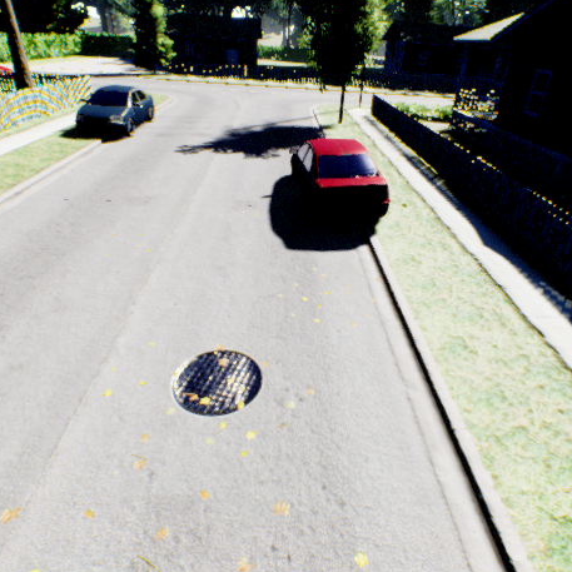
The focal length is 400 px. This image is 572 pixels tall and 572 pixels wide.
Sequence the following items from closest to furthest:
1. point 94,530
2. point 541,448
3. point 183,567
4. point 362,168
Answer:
point 183,567 < point 94,530 < point 541,448 < point 362,168

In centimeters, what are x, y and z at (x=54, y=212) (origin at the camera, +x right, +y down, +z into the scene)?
(-545, -180, 976)

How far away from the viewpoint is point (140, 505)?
4090 millimetres

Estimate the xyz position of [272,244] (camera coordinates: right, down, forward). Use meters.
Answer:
(-0.27, -0.93, 8.73)

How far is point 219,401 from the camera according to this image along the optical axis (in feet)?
16.9

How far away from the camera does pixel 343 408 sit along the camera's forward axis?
200 inches

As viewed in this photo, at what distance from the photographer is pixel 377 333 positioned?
20.7ft

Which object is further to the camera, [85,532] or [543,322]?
[543,322]

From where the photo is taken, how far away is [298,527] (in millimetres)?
3927

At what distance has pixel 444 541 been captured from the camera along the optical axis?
12.6 feet

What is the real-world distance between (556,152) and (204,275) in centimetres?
1305

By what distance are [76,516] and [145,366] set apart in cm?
191

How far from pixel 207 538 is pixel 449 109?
25.7 metres

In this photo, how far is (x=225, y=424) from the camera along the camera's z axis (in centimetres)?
483

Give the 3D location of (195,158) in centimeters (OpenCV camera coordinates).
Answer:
(-316, -458, 1412)

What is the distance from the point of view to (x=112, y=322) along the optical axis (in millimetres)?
6361

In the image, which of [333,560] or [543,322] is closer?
[333,560]

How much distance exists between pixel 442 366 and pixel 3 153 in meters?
14.7

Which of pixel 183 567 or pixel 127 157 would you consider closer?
pixel 183 567

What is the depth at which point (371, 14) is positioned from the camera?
1711cm

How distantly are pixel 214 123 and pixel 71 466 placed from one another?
18139mm

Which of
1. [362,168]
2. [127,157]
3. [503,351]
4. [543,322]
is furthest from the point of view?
[127,157]

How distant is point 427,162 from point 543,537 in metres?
13.4
